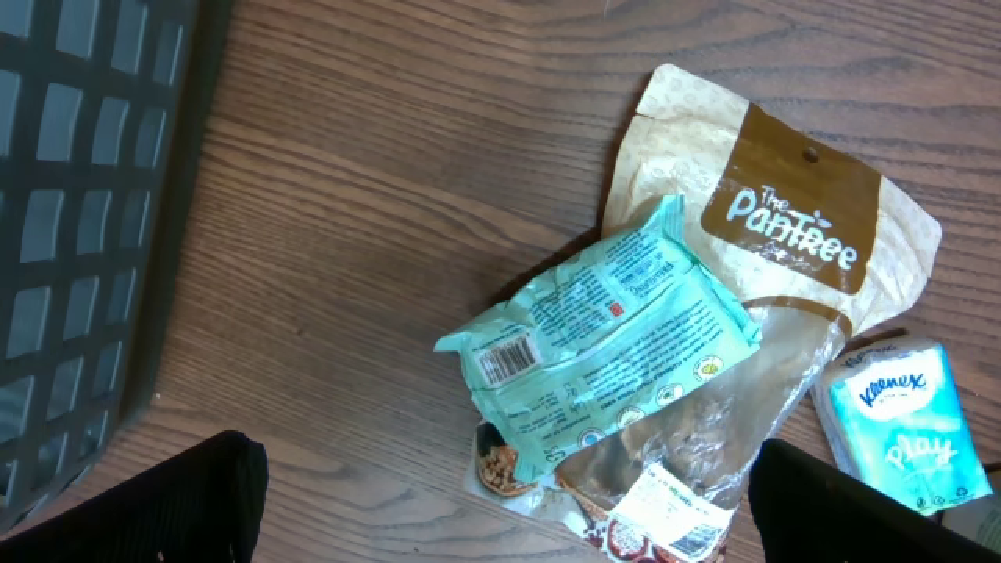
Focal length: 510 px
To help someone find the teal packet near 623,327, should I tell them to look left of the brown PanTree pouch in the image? yes
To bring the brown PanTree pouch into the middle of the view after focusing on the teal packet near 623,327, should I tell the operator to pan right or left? right
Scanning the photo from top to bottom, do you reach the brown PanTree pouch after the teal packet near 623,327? no
